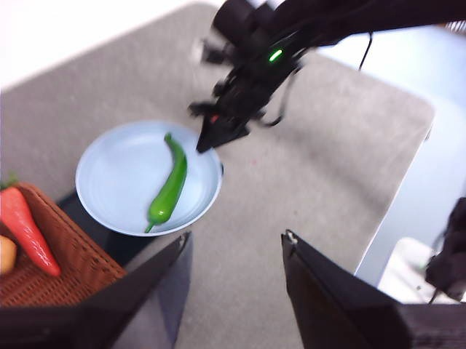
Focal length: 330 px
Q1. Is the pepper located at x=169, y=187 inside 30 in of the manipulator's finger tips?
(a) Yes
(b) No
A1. (a) Yes

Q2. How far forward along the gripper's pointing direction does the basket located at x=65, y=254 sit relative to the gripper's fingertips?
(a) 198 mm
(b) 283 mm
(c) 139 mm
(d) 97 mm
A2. (b) 283 mm

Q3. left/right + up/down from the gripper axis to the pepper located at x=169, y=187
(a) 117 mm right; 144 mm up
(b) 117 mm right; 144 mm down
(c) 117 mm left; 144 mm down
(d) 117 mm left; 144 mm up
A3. (c) 117 mm left; 144 mm down

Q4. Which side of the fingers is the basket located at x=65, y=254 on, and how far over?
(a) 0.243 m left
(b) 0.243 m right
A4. (a) 0.243 m left

